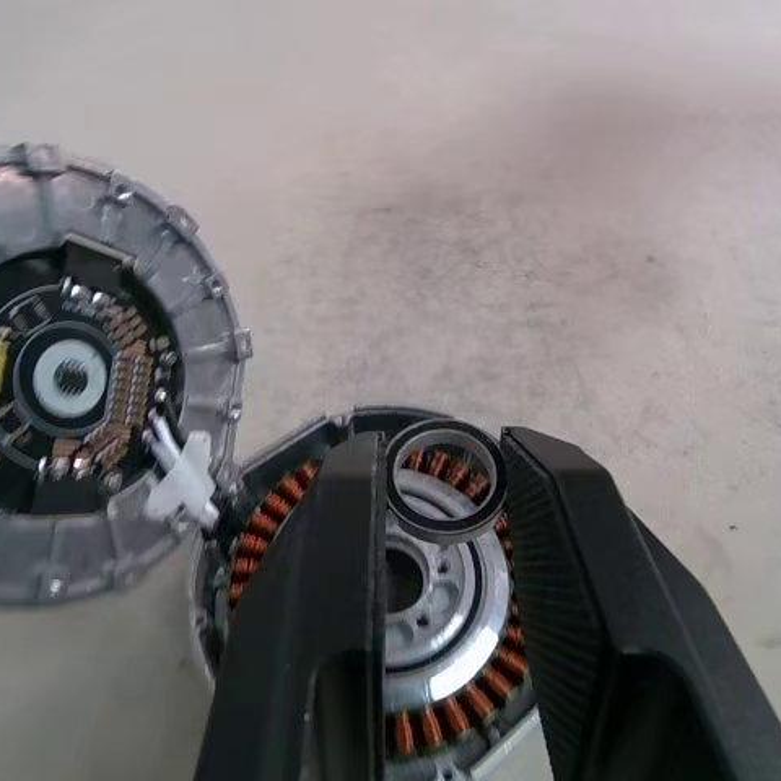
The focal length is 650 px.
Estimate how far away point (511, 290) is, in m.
0.240
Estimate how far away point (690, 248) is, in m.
0.250
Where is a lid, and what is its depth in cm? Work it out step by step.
Position in the image: (36, 301)
Endpoints: (50, 145), (50, 601)
Size in pixels = 601 - 145 = 456 px
Real size ≈ 7.9 cm
Distance from the camera = focal length * real size / size in pixels = 650 * 7.9 / 456 = 11.3 cm
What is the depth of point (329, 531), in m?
0.070
